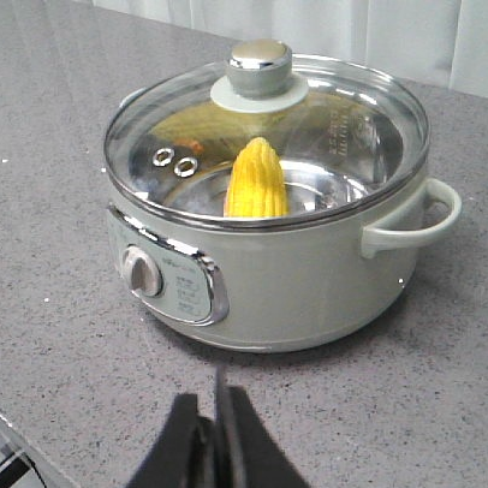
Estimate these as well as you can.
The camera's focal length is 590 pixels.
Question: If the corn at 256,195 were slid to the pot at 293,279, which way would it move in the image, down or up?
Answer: down

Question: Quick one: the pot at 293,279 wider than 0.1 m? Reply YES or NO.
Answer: YES.

